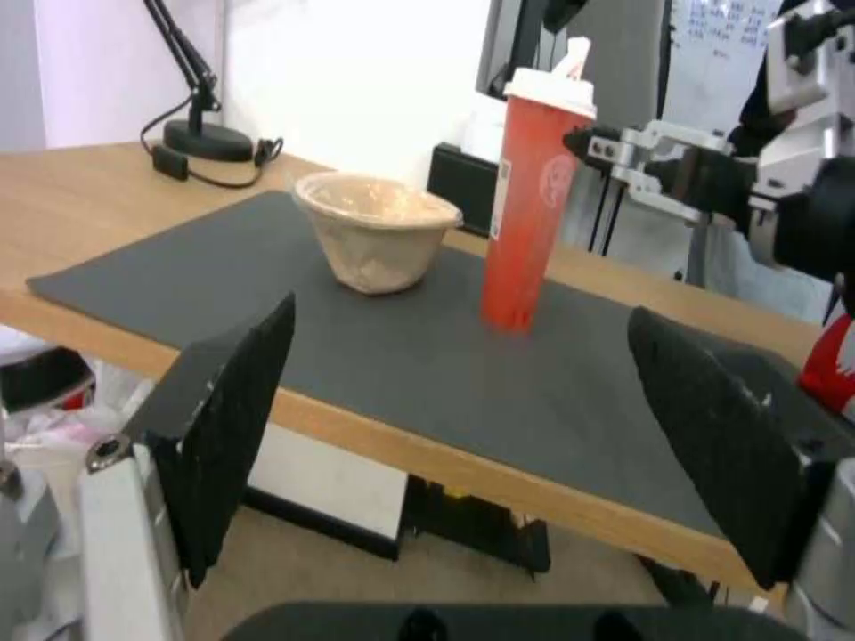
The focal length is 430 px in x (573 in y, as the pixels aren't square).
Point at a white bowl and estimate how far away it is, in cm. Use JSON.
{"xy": [381, 228], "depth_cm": 36.8}
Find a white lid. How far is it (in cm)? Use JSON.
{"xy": [568, 94], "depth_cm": 36.6}
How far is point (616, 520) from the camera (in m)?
0.26
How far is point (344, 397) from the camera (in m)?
0.28
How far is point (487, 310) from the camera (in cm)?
43.8
